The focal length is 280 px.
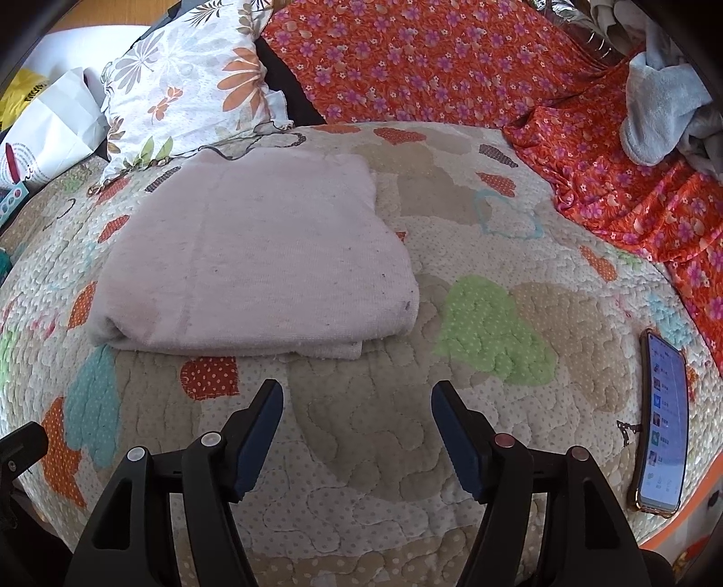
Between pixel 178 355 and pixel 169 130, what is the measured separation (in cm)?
47.4

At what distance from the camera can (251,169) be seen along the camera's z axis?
230mm

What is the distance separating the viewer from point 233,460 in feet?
0.210

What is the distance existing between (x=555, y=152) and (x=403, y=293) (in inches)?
19.02

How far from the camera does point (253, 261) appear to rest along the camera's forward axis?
0.507 feet

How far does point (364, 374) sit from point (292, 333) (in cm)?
4.5

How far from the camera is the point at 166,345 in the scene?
0.410ft

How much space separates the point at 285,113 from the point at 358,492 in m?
0.590

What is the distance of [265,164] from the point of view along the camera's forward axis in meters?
0.249

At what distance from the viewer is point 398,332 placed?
5.69 inches

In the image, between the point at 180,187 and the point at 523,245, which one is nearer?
the point at 180,187

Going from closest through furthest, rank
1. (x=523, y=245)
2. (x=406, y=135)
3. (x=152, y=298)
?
(x=152, y=298)
(x=523, y=245)
(x=406, y=135)

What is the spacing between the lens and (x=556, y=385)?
138 mm

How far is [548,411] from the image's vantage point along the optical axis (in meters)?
0.128

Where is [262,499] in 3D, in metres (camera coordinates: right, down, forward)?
(-0.044, 0.089, 0.102)

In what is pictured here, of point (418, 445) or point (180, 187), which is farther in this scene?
point (180, 187)

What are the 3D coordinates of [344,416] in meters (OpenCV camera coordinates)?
(-0.006, 0.053, 0.131)

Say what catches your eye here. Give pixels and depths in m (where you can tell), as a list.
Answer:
- bed quilt [497,407]: 0.132 m
- floral pillow [181,90]
- quilted heart-patterned bedspread [406,453]: 0.120 m
- pink cloth [253,253]: 0.158 m
